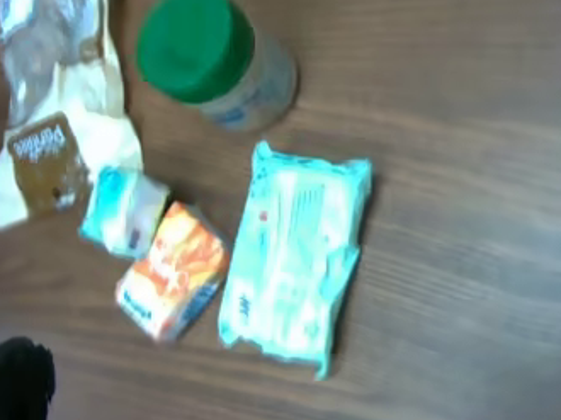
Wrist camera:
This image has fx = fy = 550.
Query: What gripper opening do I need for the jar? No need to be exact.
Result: About 6 cm, judging by the image.
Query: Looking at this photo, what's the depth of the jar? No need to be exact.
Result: About 29 cm.
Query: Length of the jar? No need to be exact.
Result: Roughly 10 cm.
